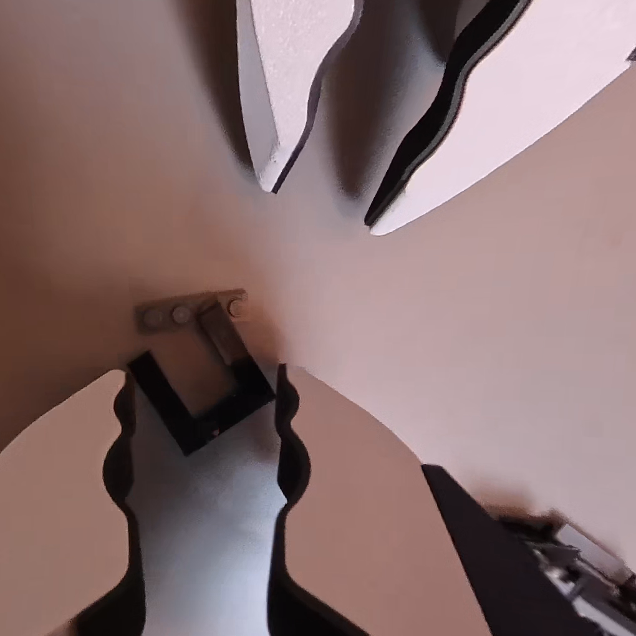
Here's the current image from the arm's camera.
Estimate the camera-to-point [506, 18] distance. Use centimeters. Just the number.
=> 10.9
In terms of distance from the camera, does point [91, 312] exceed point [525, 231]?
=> Nope
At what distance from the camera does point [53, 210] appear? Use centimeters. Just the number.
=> 13.2
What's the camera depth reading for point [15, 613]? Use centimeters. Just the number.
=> 5.4
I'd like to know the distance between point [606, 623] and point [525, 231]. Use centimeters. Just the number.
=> 11.6
